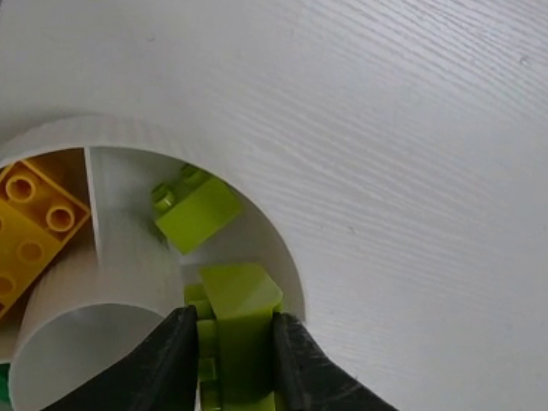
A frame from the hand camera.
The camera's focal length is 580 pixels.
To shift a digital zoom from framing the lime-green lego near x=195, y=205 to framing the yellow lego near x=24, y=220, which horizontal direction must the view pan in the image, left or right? left
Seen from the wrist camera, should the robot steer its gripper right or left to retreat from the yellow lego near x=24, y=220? right
